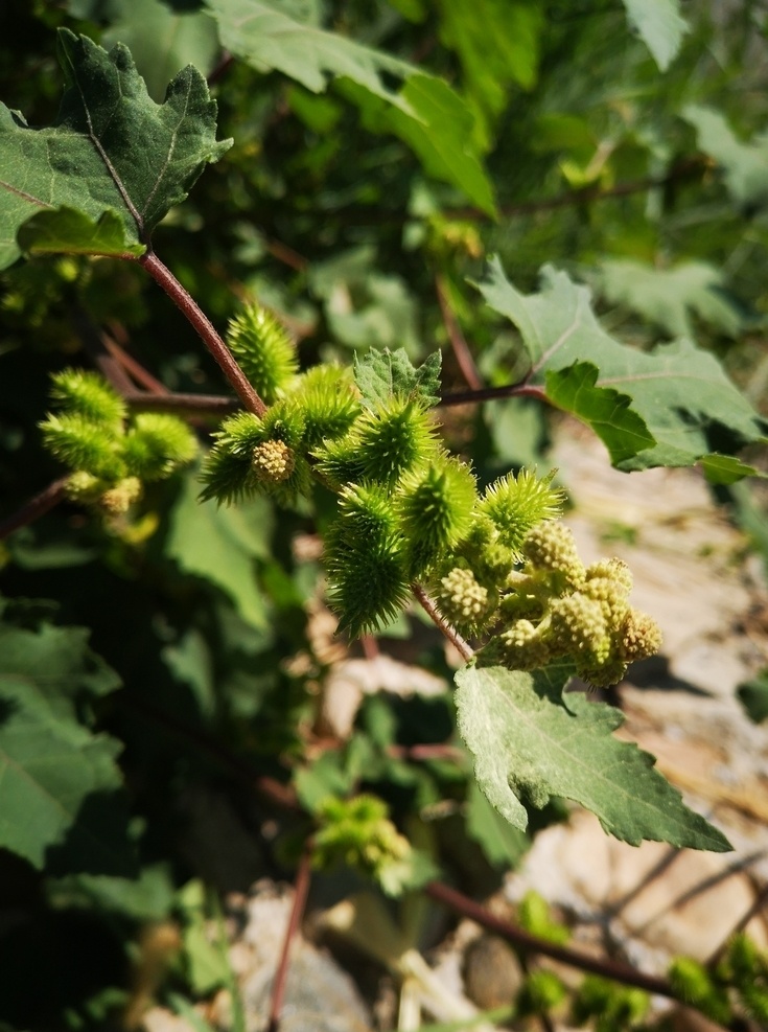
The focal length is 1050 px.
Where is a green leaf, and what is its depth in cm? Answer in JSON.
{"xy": [566, 757], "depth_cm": 17.0}
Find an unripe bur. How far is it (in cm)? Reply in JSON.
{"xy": [262, 351], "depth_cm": 19.1}
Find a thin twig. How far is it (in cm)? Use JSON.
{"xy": [548, 946], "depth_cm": 28.1}
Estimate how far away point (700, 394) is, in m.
0.232
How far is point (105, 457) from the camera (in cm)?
19.7
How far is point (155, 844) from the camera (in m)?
0.320
